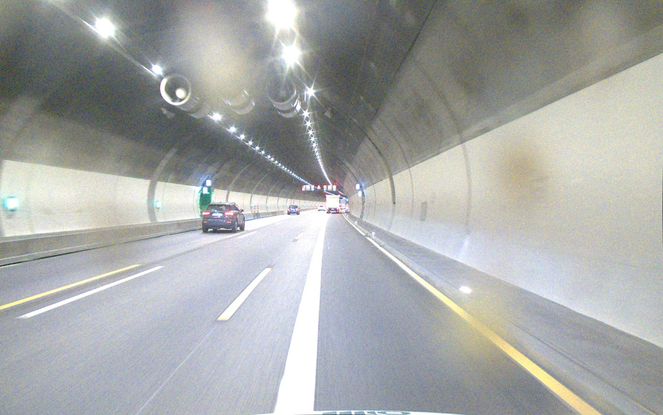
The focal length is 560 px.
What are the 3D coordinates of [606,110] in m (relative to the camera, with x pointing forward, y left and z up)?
(7.46, -3.61, 1.20)

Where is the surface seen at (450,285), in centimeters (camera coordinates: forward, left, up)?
(1063, -217, -147)

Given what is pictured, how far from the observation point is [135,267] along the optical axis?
47.1 feet

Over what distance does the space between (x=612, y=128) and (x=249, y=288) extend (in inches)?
265

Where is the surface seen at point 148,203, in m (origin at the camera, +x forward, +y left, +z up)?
(40.54, 13.69, 0.03)

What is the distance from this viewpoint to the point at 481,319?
25.8 feet

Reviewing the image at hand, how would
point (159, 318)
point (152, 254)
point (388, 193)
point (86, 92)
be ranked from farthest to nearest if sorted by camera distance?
1. point (388, 193)
2. point (86, 92)
3. point (152, 254)
4. point (159, 318)

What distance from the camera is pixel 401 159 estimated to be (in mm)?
25721

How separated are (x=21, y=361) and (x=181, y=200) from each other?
147 ft

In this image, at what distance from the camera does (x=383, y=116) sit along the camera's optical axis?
932 inches

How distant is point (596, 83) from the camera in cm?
754

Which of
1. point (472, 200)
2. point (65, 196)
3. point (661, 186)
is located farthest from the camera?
point (65, 196)

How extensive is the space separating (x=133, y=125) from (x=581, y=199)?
27.3 m

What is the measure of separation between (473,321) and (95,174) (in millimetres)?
27548

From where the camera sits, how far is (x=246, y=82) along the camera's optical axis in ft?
96.7

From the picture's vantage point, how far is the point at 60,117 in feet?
77.8

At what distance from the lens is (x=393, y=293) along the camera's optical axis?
33.1 feet

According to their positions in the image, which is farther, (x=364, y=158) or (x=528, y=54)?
(x=364, y=158)

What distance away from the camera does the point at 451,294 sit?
9835 mm

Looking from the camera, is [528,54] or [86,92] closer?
[528,54]

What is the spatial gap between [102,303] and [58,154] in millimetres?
19220

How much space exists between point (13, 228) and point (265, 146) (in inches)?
1607

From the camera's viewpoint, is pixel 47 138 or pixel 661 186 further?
pixel 47 138
